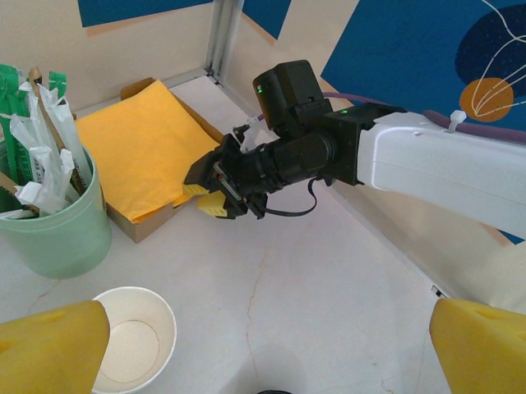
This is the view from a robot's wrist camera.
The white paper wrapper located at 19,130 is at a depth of 28.4cm.
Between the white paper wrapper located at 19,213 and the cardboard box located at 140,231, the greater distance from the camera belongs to the cardboard box.
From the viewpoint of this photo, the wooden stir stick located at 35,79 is 27.3cm away.
